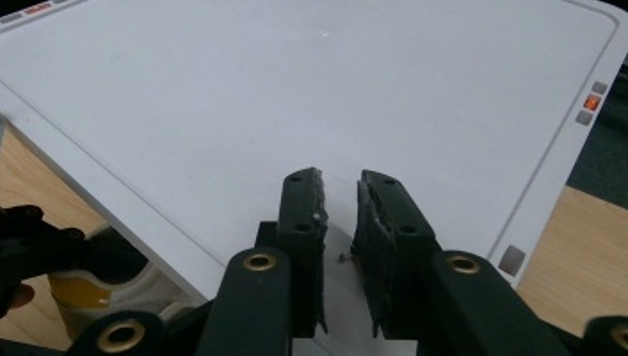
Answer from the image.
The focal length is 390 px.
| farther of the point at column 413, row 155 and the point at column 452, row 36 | The point at column 452, row 36. |
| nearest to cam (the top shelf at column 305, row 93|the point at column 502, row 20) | The top shelf at column 305, row 93. |
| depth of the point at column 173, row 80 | 16.3 cm. |
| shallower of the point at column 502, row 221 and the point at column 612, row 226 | The point at column 502, row 221. |
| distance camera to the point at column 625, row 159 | 136.8 cm. |
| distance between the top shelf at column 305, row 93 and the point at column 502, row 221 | 9.0 cm. |
